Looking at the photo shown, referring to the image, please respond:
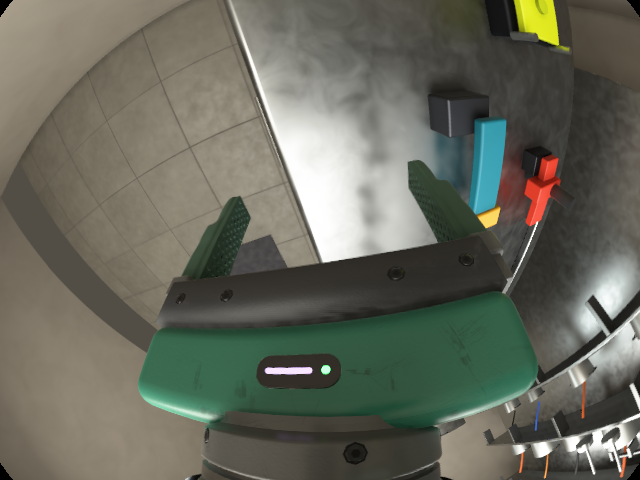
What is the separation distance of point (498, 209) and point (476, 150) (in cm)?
14.4

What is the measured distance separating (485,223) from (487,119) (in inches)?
7.91

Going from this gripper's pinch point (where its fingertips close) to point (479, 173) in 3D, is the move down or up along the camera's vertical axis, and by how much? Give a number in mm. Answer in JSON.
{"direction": "up", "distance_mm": 76}

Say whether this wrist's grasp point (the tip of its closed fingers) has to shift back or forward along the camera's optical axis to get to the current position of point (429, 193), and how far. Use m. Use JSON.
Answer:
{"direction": "back", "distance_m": 0.044}

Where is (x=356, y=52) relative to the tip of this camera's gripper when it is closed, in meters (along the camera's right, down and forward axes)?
(0.047, -0.223, 0.097)

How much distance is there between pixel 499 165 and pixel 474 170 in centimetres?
5.4

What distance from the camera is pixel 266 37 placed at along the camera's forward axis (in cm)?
21.5

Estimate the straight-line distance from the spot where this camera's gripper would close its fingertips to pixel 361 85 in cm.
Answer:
23.3

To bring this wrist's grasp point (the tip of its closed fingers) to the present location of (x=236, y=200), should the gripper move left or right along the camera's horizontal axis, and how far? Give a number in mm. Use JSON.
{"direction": "left", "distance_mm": 57}

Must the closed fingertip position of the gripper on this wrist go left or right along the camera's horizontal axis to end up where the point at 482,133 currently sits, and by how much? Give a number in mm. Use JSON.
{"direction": "right", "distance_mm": 240}

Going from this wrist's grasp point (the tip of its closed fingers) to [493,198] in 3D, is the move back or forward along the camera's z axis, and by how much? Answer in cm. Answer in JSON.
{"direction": "forward", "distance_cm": 20.0}

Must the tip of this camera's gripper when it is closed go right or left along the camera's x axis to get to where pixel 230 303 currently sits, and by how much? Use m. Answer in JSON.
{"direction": "left", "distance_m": 0.029}

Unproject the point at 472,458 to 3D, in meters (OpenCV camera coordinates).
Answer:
(2.251, 3.225, 1.838)

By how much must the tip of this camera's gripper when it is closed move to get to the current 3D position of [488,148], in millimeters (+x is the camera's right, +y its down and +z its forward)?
(261, -110, 133)

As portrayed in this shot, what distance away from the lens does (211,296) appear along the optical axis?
0.069m

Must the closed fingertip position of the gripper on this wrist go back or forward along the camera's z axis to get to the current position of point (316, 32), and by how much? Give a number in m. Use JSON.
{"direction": "forward", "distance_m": 0.072}

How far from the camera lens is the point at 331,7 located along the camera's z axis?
0.200 m

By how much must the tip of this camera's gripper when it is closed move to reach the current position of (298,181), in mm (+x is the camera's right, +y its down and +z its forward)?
(-36, -58, 206)

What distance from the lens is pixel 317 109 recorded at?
292 millimetres

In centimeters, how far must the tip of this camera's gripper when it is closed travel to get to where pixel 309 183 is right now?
22.0
